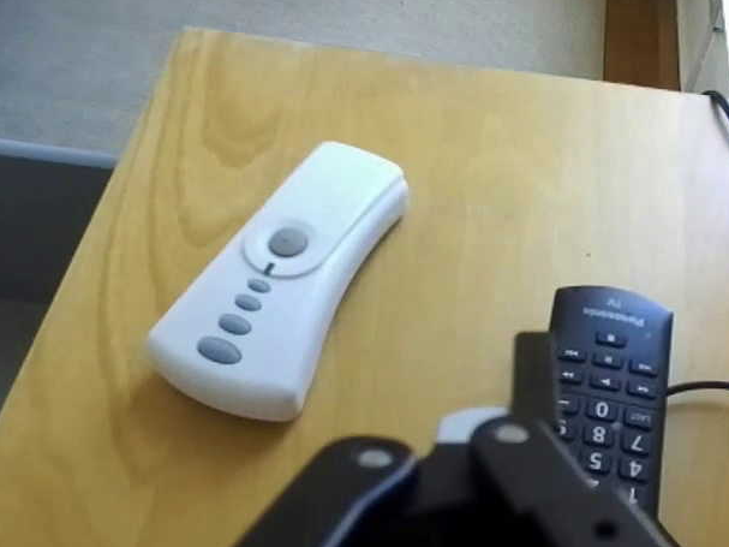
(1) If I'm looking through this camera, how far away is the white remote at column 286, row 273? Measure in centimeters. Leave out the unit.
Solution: 35.2
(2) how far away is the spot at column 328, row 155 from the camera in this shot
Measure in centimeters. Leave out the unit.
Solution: 40.2
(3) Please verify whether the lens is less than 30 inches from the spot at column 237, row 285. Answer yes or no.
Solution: yes
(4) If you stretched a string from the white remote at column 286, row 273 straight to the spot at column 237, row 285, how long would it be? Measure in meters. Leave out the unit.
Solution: 0.019
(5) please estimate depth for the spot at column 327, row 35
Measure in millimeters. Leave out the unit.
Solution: 1786
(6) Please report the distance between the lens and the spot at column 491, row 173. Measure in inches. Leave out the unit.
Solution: 16.6
